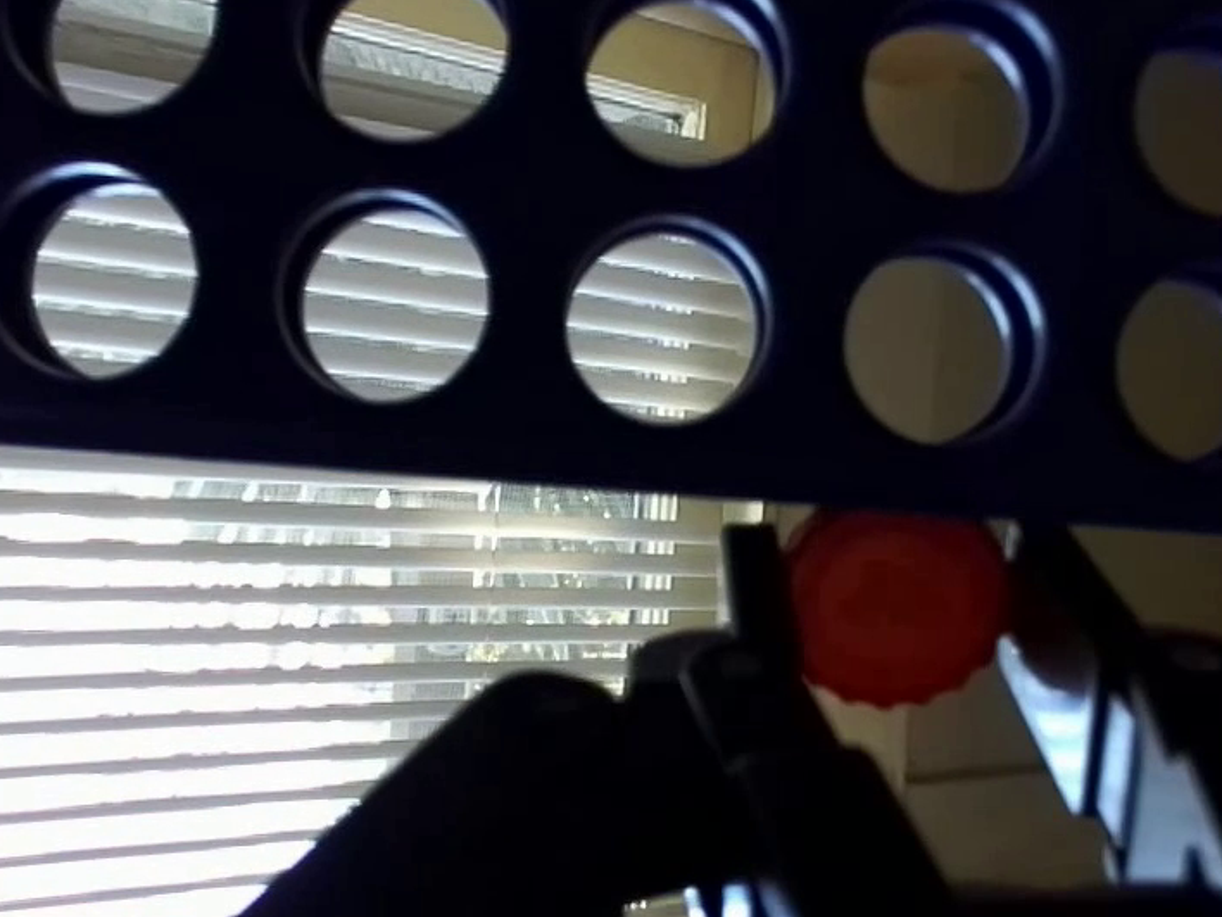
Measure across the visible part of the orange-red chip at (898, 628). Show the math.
Physical size ≈ 2.3 cm
Edge pixels: (898, 515), (898, 705)
Size in pixels = 705 − 515 = 190 px
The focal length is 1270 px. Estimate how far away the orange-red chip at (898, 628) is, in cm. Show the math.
Distance from the camera = focal length × physical size / size in pixels = 1270 × 2.3 / 190 = 15.4 cm
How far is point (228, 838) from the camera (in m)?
0.658
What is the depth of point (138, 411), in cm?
14.9
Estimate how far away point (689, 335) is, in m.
0.769
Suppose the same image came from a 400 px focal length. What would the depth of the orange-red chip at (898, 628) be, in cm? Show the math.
Distance from the camera = focal length × physical size / size in pixels = 400 × 2.3 / 190 = 4.8 cm
